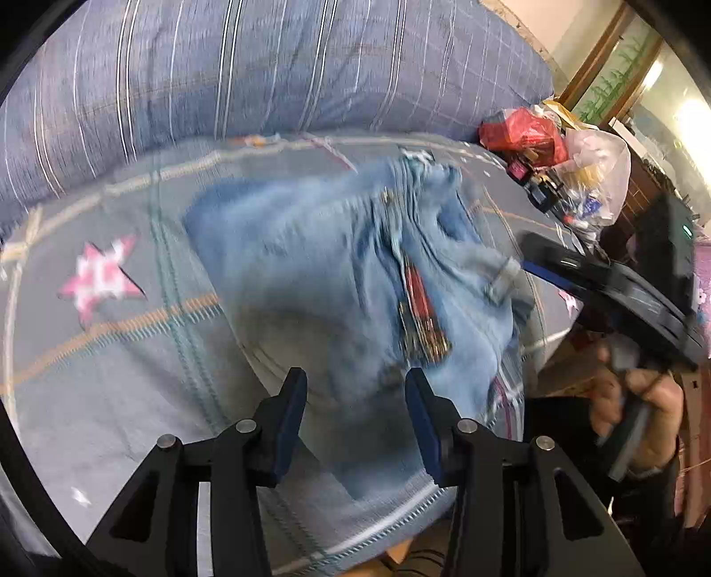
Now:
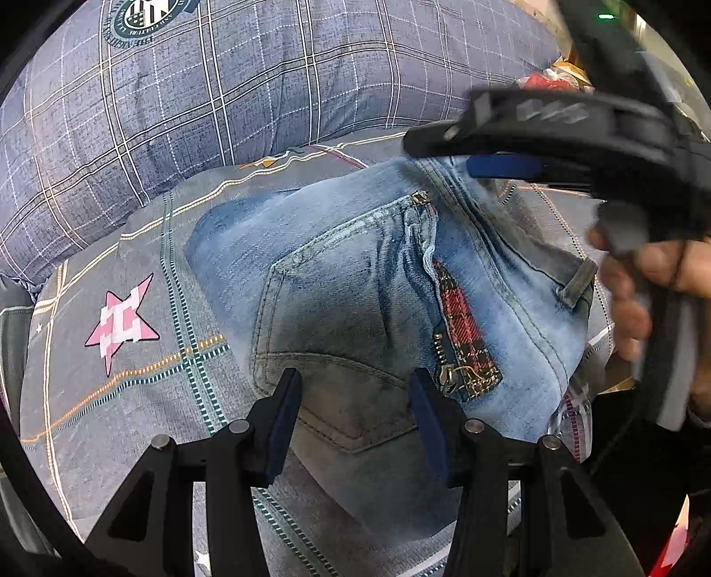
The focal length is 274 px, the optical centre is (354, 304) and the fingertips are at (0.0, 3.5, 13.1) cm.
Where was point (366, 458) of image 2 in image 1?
[341, 418]
